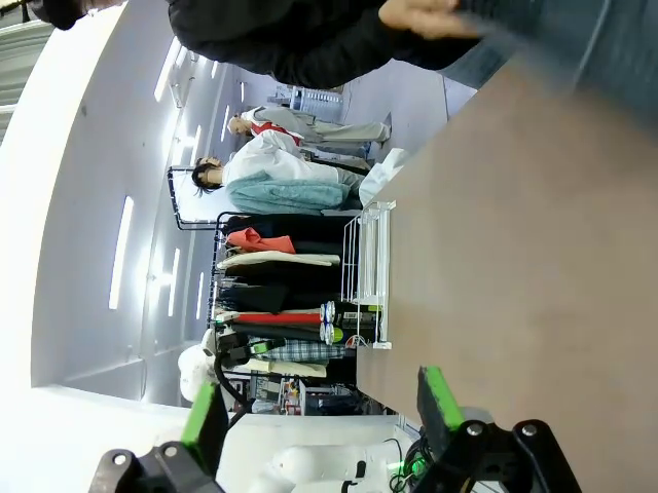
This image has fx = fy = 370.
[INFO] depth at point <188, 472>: 8.4 cm
